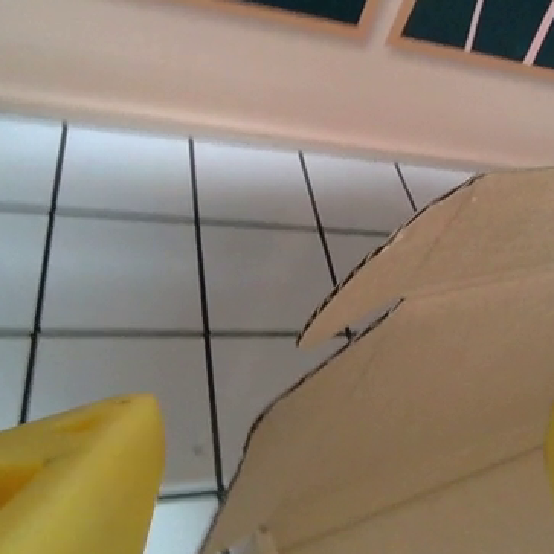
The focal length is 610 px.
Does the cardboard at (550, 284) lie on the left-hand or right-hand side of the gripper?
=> right
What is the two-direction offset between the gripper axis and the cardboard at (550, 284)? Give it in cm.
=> 7.1cm to the right and 4.8cm down
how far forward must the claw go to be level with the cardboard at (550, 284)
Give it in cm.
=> about 11.0cm
